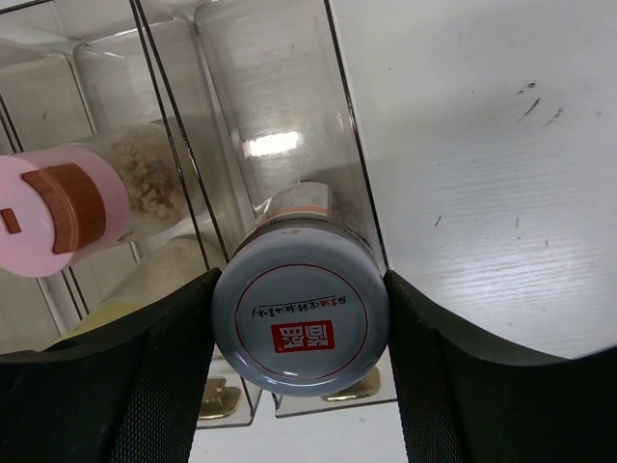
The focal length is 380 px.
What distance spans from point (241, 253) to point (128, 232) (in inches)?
2.93

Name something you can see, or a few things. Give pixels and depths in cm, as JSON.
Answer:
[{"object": "white-lidded bottle", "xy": [301, 323], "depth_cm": 12.5}]

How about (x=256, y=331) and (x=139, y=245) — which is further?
(x=139, y=245)

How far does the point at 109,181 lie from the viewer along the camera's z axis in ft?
0.489

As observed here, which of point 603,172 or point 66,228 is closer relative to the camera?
point 66,228

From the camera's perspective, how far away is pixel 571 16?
0.194 m

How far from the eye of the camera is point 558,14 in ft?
0.639

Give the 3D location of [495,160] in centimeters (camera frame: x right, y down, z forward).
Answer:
(10.3, -4.0, 21.9)

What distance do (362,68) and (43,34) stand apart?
179 millimetres

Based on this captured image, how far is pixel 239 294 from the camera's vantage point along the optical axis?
0.122m

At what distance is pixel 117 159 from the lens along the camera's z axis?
163 mm

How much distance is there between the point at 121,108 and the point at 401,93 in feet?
0.552

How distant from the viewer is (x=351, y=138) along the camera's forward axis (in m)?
0.223

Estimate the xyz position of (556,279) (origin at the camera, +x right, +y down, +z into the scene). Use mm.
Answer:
(150, 32, 235)

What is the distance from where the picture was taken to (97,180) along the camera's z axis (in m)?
0.144

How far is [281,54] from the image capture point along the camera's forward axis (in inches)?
8.39

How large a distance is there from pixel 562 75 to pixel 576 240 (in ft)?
0.316

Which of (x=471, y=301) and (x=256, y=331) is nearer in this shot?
(x=256, y=331)
